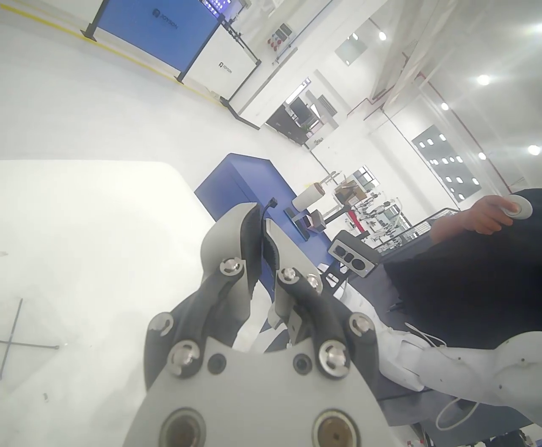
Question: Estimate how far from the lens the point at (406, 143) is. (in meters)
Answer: 6.01 meters.

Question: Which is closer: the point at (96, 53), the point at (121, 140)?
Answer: The point at (121, 140).

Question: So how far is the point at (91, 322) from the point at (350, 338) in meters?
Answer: 0.39 meters.

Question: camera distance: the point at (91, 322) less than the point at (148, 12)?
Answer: Yes.

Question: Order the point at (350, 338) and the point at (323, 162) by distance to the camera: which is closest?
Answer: The point at (350, 338).

